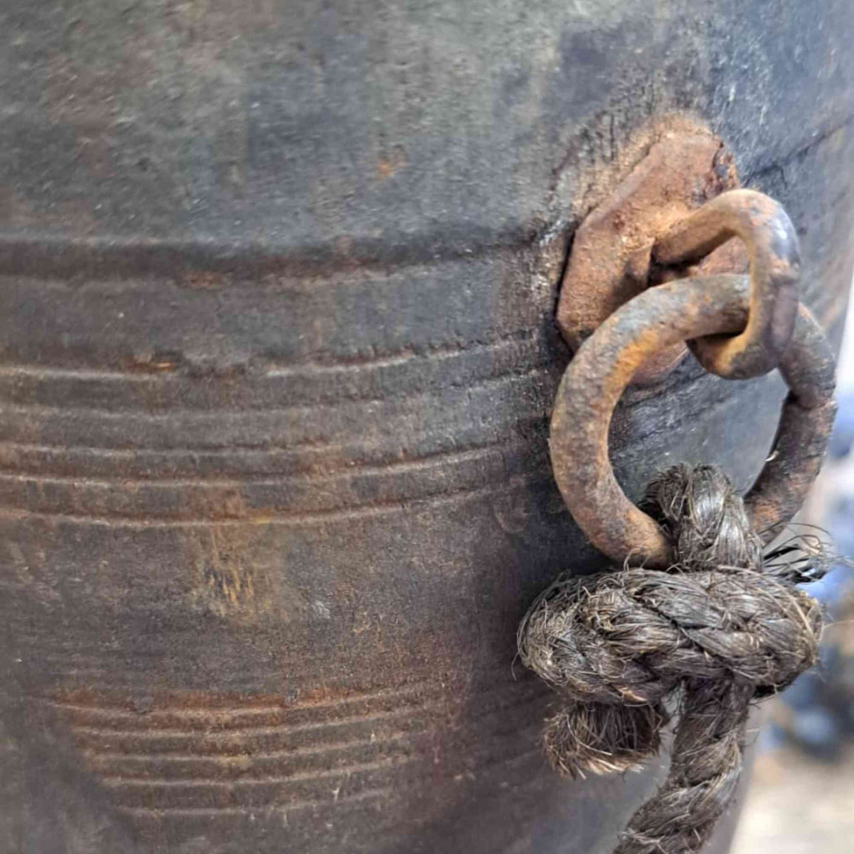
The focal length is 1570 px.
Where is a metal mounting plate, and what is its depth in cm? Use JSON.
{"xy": [637, 231], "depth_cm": 40.2}
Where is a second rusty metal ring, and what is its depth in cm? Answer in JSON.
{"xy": [619, 368], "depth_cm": 38.3}
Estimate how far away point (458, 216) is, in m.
0.38
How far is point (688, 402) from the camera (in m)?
0.44
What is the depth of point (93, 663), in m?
0.43
